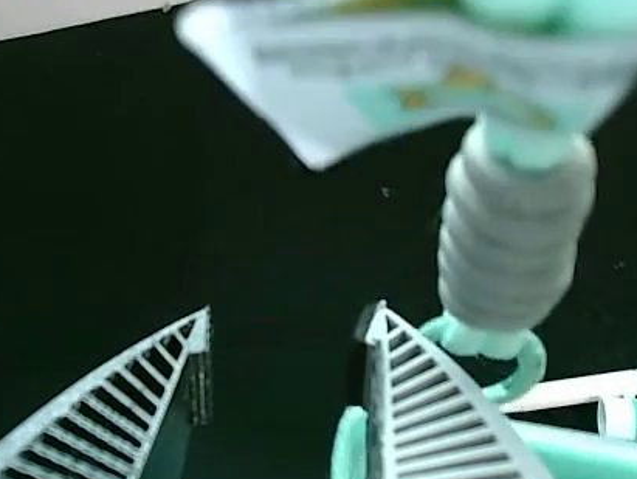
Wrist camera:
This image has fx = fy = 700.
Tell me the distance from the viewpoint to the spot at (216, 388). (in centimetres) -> 38.4 centimetres
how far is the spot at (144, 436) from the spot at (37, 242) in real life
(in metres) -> 0.399 metres
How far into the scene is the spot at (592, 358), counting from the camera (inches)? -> 14.2 inches
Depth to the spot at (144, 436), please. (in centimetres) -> 10.3 centimetres
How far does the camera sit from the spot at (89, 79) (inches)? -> 21.4 inches
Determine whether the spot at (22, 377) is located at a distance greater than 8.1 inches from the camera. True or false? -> True
